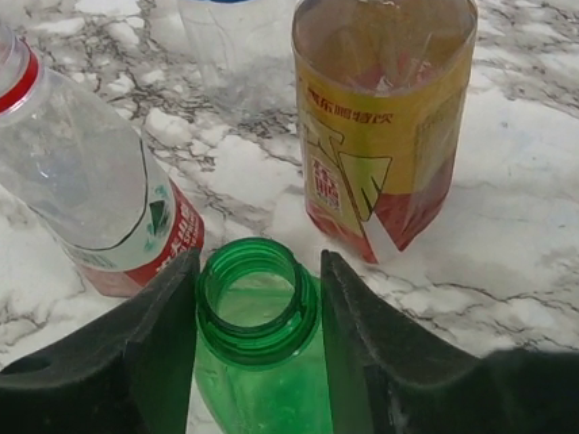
### how far the green bottle from gripper fingers
Measure in m.
0.026

